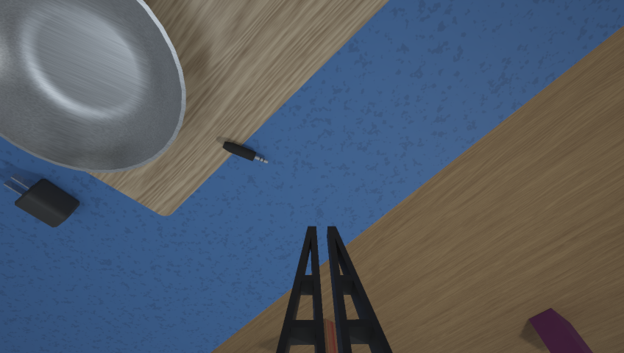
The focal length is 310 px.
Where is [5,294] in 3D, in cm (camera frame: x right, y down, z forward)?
(-39.5, 15.2, 40.4)

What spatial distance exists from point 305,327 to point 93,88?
27.3 centimetres

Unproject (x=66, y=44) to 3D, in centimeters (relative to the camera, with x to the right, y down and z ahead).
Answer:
(-18.6, -10.0, 23.8)

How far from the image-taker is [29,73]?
0.25m

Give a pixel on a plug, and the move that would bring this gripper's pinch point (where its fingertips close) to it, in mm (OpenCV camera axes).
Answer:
(242, 151), offset (-69, -44, 169)

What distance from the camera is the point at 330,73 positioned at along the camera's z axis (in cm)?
26.4

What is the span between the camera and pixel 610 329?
1.94m

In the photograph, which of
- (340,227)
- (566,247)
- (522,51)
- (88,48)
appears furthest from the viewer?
(566,247)

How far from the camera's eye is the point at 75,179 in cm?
31.2

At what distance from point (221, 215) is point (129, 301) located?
0.21m

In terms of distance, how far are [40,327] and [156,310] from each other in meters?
0.17

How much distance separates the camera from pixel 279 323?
173.2 centimetres

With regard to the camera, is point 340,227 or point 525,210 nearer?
point 340,227

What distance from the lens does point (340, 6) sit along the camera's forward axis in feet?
0.77

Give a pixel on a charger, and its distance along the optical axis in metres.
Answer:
[43, 200], 0.295 metres

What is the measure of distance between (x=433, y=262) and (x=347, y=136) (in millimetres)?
1400

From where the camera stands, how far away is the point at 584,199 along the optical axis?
4.334 feet

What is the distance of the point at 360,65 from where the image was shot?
0.860 ft

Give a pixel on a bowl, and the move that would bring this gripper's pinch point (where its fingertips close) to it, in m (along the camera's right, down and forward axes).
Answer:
(88, 83), offset (-0.186, -0.097, 0.132)

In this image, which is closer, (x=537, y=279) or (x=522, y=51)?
(x=522, y=51)
